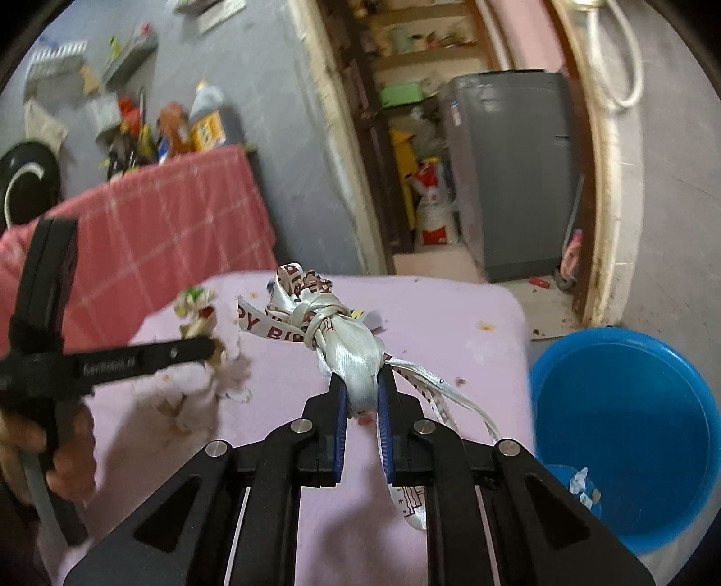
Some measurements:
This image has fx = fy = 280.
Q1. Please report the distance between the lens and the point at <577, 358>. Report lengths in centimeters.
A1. 23.7

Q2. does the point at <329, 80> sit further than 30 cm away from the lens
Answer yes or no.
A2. Yes.

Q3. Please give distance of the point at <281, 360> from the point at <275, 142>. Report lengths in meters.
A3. 0.616

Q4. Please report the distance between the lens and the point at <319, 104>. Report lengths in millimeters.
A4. 544

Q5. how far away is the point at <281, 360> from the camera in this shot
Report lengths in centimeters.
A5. 23.2

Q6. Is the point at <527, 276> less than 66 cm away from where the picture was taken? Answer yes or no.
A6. No.

